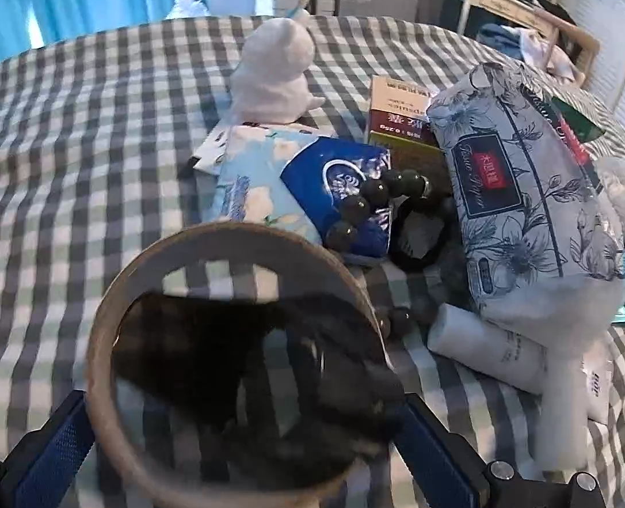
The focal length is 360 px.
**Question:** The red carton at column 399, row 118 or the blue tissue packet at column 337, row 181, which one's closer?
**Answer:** blue tissue packet

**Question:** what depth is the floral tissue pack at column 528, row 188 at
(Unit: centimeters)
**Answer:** 12.1

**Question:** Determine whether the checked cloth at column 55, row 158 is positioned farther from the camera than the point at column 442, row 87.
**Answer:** No.

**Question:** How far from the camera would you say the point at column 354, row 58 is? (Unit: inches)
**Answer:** 10.1

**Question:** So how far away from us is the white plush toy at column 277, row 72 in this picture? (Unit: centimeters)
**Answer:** 17.1

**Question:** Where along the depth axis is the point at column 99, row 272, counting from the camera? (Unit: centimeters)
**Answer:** 12.9

